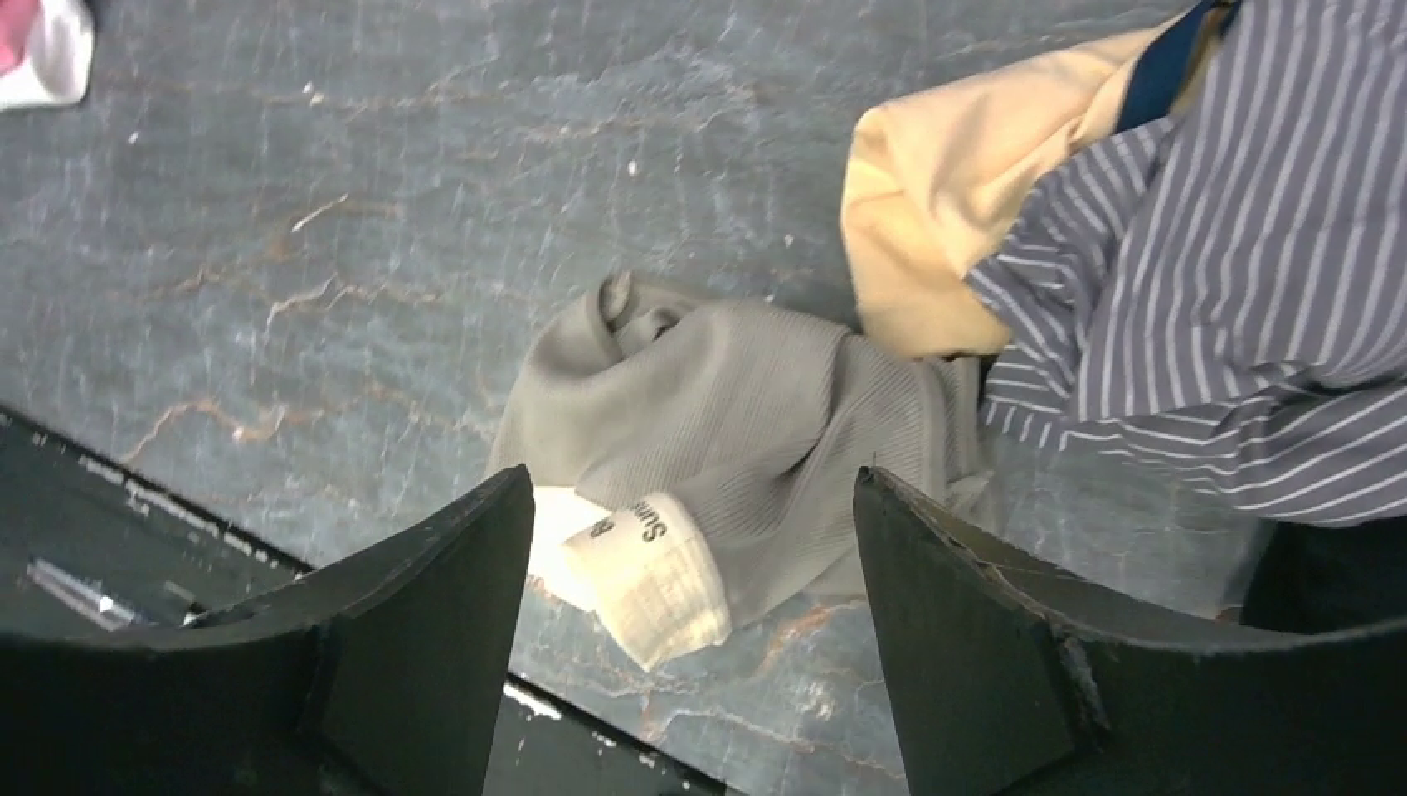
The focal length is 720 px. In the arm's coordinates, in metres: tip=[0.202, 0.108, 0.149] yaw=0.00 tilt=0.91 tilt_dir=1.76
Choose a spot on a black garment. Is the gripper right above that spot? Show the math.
Black garment: at (1331, 571)
Spot straight below the gripper: (759, 450)
Offset right in the image ≈ 0.179 m
Offset up in the image ≈ -0.038 m
Image right, in the arm's axes = (cos(yaw), sin(yaw)) = (cos(0.00), sin(0.00)) = (1.000, 0.000)
Image up, in the arm's axes = (-sin(yaw), cos(yaw)) = (0.000, 1.000)
Move = offset right * image right + offset up * image up = 0.179 * (1.000, 0.000) + (-0.038) * (0.000, 1.000) = (0.179, -0.038) m
New position = tip + move = (0.202, 0.108) + (0.179, -0.038) = (0.381, 0.070) m
Distance to move = sqrt(0.179^2 + (-0.038)^2) = 0.183 m
Lined up (within 0.02 m)? 0.183 >= 0.02, so no
